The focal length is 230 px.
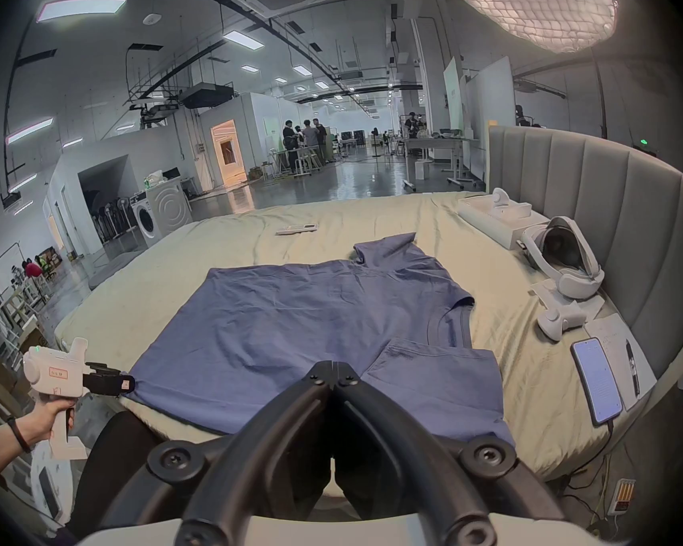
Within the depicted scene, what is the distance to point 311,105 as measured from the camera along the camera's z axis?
18.407ft

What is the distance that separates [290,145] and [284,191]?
2620 mm

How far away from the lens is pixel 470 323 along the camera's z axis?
0.358m

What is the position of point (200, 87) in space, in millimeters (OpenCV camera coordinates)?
(-3812, -5138, 4047)

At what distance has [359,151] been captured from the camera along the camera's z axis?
5.853 meters

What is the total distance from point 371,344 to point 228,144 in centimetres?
805.8

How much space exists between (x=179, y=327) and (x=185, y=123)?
8.191 m

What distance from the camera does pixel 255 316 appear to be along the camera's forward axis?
0.438 metres

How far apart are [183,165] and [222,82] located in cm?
307.0

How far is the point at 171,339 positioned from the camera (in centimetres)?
39.6

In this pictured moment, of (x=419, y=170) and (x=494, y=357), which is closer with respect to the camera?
(x=494, y=357)

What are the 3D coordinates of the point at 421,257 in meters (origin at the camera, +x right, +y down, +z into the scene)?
(0.194, -0.037, 0.531)

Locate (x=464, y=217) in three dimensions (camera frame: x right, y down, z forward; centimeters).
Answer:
(43.6, -19.5, 71.7)

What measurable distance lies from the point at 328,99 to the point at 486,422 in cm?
753.3

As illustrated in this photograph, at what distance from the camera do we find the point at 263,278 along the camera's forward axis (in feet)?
1.825

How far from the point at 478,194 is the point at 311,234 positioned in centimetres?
83.8

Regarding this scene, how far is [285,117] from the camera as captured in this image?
576.4cm

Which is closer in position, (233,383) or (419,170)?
(233,383)

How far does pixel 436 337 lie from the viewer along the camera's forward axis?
34.2cm

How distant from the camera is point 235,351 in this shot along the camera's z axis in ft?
1.187

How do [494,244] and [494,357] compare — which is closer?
[494,357]

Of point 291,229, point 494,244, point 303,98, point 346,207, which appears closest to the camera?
point 494,244

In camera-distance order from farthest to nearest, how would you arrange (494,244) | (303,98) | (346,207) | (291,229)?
(303,98), (346,207), (291,229), (494,244)
